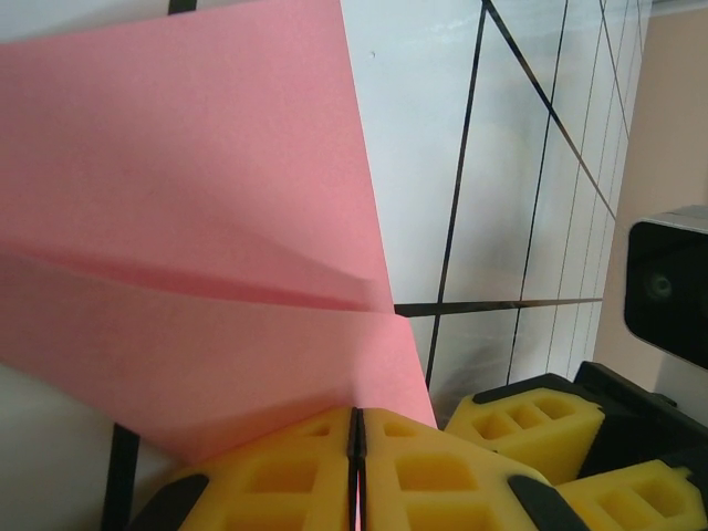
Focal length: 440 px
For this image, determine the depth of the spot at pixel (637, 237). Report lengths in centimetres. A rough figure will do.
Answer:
Its depth is about 14 cm.
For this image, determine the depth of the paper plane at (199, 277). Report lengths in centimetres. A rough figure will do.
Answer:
Its depth is about 7 cm.
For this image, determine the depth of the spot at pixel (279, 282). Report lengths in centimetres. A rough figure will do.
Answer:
Its depth is about 8 cm.
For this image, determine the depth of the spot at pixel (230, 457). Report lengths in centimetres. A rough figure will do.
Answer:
Its depth is about 7 cm.
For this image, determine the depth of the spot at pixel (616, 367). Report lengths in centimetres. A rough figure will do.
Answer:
Its depth is about 58 cm.
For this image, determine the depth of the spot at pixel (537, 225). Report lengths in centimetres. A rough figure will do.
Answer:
Its depth is about 23 cm.
